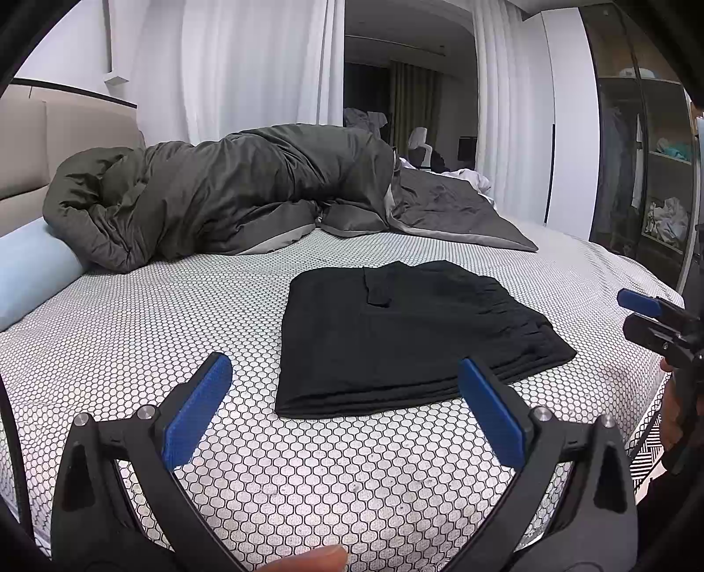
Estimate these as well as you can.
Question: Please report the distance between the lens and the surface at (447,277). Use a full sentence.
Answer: The distance between the lens and the surface at (447,277) is 42.8 cm.

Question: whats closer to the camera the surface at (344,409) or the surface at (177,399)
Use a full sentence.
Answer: Between the surface at (344,409) and the surface at (177,399), the one more in the foreground is the surface at (177,399).

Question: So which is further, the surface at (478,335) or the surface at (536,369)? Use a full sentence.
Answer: Comparing the surface at (478,335) with the surface at (536,369), the object at greater depth is the surface at (478,335).

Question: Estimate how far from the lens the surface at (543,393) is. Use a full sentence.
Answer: The distance from the camera to the surface at (543,393) is 22.3 cm.

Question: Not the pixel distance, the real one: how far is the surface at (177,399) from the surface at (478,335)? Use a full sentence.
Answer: The surface at (177,399) and the surface at (478,335) sit about 32.4 cm from each other.

